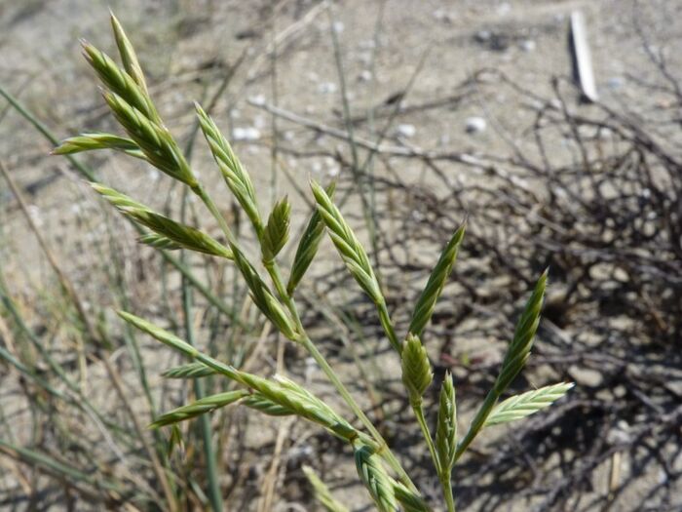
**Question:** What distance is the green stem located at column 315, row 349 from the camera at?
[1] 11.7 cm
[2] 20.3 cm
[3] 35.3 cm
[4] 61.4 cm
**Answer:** 2

